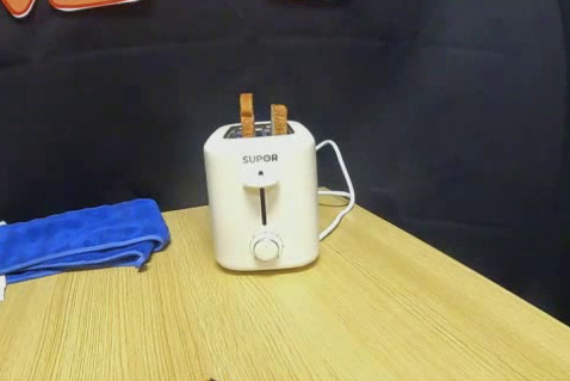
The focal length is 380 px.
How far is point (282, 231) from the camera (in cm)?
42.4
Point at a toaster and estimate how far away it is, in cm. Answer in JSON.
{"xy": [260, 169], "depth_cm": 39.7}
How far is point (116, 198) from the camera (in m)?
0.650
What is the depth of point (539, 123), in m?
0.558
